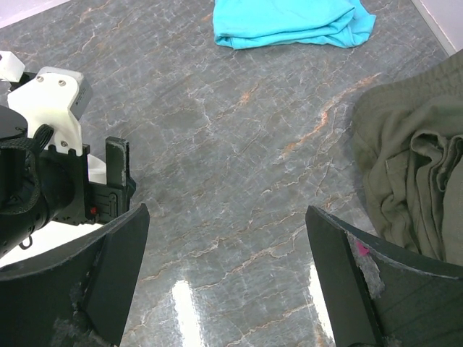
- Approach-axis distance from fingertips to the olive-green garment at 409,119, please. A rough figure will do. Use a full sentence.
- The approach-axis offset between the TCP and the olive-green garment at 409,119 is 15 centimeters.
- Relative to the hand, does the olive-green garment at 409,119 fall on the left or right? Use a full sentence.
- In the photo, the olive-green garment at 409,119 is found to the right of the gripper.
